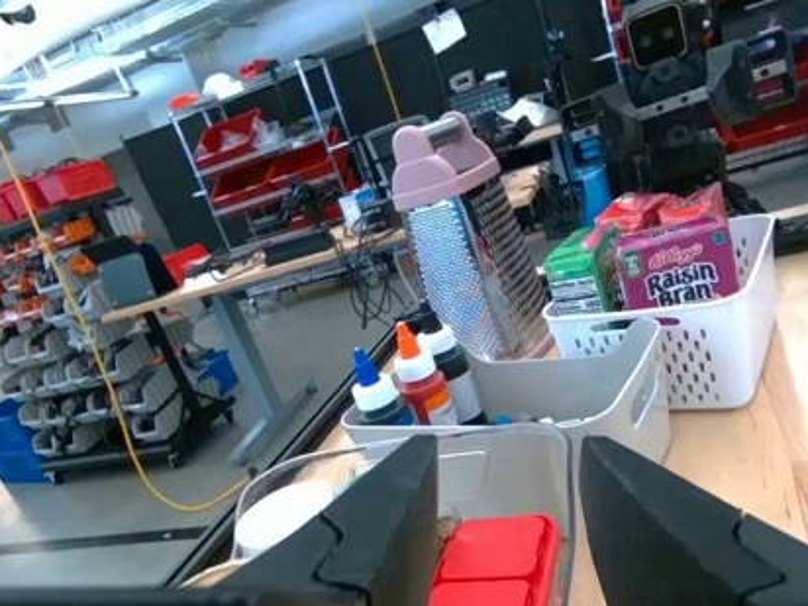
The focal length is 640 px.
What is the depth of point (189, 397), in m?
3.174
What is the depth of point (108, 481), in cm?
310.9
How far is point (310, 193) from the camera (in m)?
2.934
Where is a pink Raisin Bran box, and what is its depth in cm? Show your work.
Pixel: (677, 265)
Edge pixels: (618, 276), (732, 253)
Size in the image = √((732 − 618)² + (276 − 253)²) = 116 px
Real size ≈ 7.7 cm
Depth = focal length × real size / size in the image = 640 × 7.7 / 116 = 42.5 cm
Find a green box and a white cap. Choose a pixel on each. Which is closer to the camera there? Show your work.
Green box: at (577, 263), depth ≈ 45.4 cm
White cap: at (299, 501), depth ≈ 28.1 cm
Compare the depths: 28.1 < 45.4
Closer: white cap
